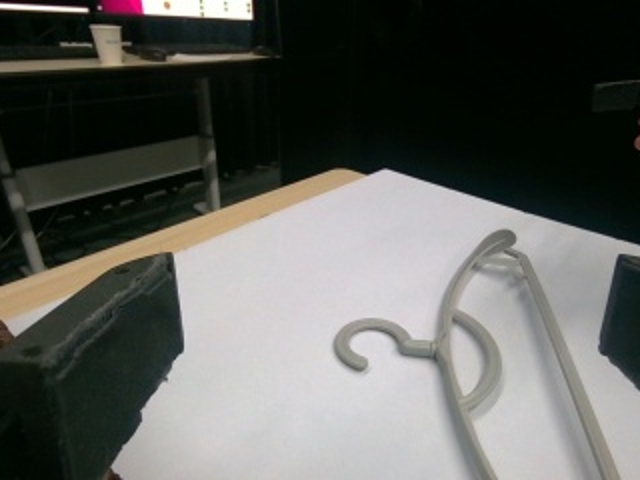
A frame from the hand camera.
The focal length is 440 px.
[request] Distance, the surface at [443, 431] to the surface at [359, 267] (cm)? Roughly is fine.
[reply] That's roughly 21 cm.
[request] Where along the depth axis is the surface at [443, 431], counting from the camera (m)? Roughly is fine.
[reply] Approximately 0.30 m.
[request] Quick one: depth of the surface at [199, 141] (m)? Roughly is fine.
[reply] Close to 2.01 m.
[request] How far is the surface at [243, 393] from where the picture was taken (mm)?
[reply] 327 mm or so.
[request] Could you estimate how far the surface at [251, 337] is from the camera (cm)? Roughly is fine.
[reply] 38 cm, roughly.
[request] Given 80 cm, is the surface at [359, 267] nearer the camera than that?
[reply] Yep.
